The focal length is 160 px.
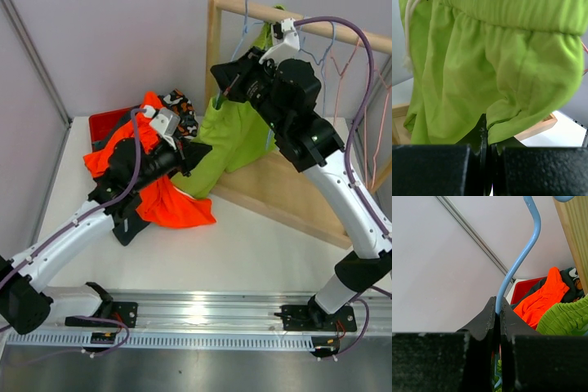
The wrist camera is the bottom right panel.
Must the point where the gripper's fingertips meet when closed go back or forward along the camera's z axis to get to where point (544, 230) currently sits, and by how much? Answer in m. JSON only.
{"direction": "forward", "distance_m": 0.374}

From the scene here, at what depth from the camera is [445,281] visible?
0.735m

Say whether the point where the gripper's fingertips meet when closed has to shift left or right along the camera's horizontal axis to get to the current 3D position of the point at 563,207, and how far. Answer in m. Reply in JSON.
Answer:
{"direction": "right", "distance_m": 0.089}

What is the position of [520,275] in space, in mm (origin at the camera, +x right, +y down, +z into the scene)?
(164, -106, 870)

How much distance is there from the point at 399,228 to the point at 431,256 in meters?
0.150

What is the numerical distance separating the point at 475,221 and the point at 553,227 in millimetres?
338

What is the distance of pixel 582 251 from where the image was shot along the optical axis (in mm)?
245

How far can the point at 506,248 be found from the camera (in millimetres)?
722

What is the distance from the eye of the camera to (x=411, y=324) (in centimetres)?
65.4

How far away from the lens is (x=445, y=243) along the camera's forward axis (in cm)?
72.2

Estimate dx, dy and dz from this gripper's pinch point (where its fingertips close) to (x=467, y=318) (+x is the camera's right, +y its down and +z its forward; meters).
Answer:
(-0.121, 0.112, 0.681)

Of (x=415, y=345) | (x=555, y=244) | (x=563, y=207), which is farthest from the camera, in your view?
(x=555, y=244)

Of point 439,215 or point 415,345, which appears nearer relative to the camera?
point 415,345

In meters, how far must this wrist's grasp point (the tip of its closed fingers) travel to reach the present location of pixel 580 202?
0.189

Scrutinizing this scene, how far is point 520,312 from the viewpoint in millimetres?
674

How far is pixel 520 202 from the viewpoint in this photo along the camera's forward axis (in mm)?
492

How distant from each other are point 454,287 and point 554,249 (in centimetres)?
47.1

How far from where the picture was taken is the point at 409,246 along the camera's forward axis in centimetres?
62.3

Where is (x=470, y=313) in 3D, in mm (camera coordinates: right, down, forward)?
(-102, 97, 840)

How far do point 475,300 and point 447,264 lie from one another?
0.238 m

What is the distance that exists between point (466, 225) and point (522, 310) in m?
0.465

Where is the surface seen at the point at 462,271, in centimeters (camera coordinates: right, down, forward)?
(-13.4, -11.3, 79.1)

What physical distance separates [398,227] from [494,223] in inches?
14.06

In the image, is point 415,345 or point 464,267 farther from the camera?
point 464,267

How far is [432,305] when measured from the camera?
70.6 cm

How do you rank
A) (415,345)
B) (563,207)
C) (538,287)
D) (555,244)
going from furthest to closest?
(538,287)
(555,244)
(563,207)
(415,345)

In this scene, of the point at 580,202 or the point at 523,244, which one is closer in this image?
the point at 580,202
